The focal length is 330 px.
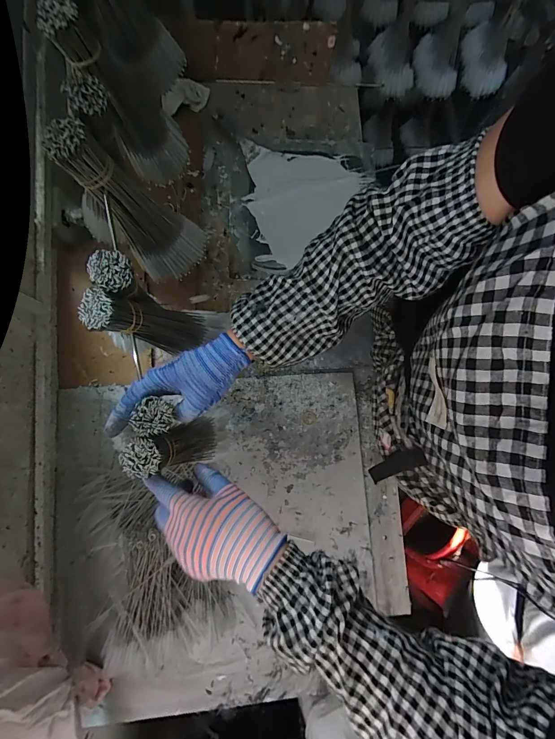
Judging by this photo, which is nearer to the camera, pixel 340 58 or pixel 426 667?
pixel 426 667

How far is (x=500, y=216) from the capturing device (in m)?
0.254

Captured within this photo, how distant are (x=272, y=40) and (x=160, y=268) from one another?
60.9 cm

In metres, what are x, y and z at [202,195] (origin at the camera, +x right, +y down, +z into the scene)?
(-0.166, -0.386, 0.741)

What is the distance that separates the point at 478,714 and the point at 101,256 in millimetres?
505

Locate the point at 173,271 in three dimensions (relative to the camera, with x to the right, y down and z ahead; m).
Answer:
(-0.165, -0.155, 0.529)

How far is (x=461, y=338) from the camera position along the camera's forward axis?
0.249 metres

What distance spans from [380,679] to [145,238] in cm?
53.9

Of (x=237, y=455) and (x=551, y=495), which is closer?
(x=551, y=495)

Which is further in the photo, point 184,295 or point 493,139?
point 184,295

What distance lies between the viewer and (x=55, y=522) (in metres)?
0.606

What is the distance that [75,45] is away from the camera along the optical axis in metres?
0.353

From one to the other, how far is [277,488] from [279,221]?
1.879ft

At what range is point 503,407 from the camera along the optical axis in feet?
0.737

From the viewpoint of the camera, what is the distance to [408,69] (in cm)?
96.6

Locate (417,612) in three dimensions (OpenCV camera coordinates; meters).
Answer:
(0.469, 0.818, 1.120)

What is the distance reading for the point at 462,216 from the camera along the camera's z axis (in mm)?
271

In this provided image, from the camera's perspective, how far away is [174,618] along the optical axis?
1.874ft

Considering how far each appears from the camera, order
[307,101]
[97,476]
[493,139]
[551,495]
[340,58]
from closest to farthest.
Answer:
[551,495] < [493,139] < [97,476] < [307,101] < [340,58]

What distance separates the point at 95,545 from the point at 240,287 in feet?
1.812

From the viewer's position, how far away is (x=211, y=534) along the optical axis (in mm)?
318

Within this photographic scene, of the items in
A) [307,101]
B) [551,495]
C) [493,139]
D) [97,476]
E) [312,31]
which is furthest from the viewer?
[307,101]

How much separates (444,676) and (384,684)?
0.051 meters
